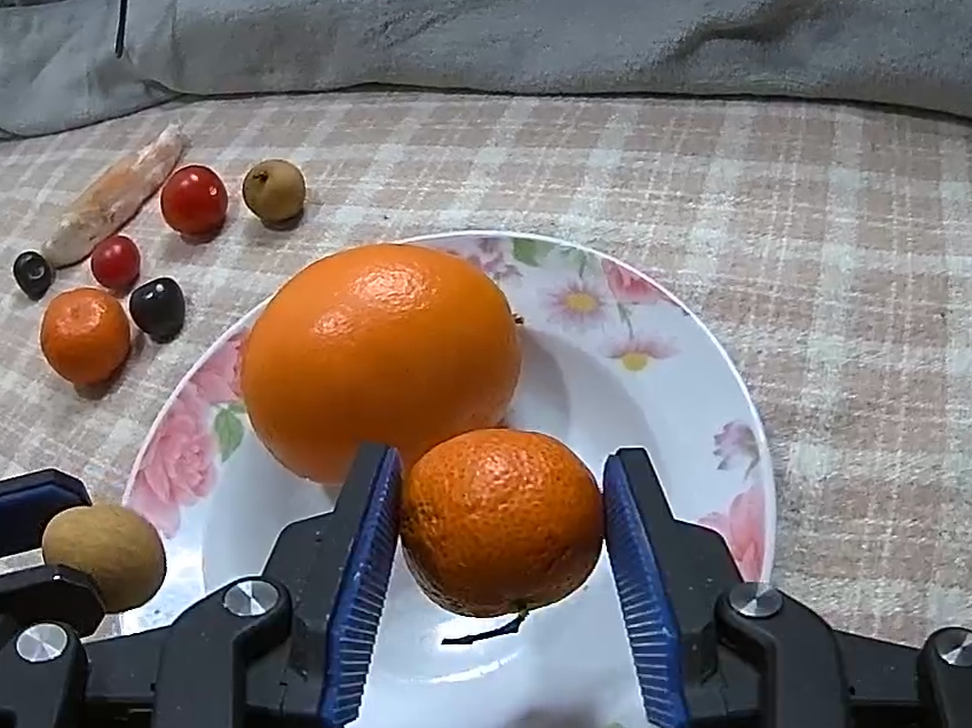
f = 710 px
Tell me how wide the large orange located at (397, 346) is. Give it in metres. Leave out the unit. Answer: 0.05
